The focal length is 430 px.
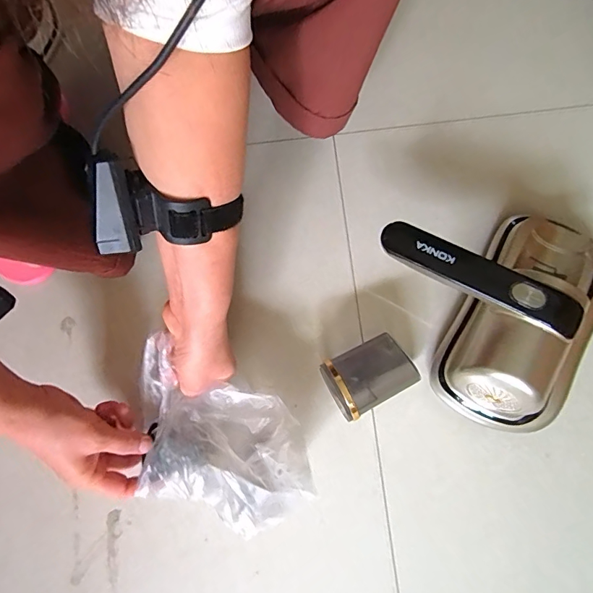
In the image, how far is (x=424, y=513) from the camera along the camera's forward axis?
1.498 ft

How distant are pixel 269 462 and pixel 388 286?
0.23 metres

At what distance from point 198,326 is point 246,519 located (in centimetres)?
17.9

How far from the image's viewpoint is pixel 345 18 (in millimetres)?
295

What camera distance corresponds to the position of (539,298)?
1.227 ft

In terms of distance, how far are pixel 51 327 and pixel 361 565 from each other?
42.3 cm

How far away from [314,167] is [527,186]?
0.25 m

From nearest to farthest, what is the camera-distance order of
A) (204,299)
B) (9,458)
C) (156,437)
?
(204,299)
(156,437)
(9,458)

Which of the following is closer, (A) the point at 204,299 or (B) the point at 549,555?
(A) the point at 204,299

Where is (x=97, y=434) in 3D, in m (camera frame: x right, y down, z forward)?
(-0.174, 0.121, 0.380)

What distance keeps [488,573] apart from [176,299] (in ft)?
1.38

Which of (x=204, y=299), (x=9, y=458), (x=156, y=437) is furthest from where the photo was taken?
(x=9, y=458)

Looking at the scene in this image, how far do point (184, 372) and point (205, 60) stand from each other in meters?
0.25

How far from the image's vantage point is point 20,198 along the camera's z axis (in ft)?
0.99

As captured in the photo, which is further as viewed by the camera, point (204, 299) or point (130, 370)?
point (130, 370)

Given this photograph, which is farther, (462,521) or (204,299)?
(462,521)

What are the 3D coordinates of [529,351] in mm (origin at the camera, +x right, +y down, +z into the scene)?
(203, 48, 378)

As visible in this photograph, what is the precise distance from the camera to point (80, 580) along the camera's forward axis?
45.0cm

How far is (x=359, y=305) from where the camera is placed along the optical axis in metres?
0.50

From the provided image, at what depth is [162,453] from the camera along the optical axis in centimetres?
38.9

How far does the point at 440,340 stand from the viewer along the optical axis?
1.538 ft

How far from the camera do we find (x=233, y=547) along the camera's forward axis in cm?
45.2

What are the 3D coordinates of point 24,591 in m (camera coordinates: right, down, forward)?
(-0.283, 0.307, 0.450)
